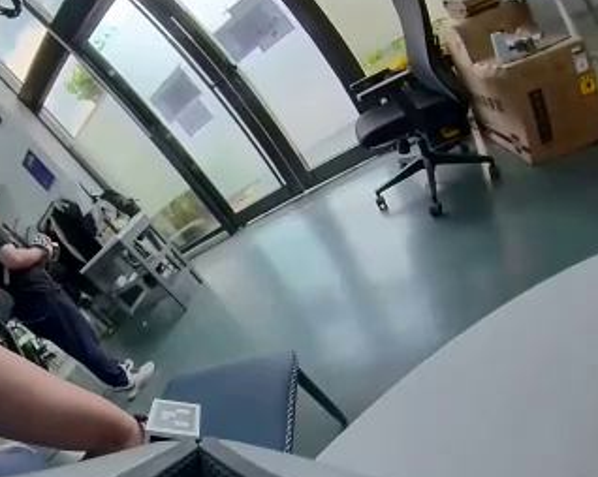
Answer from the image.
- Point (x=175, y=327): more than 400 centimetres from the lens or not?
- Nope.
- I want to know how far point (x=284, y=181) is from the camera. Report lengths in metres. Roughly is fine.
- About 2.50 metres.
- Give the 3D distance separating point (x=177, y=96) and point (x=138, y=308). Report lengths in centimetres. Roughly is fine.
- Somewhere around 194 centimetres.
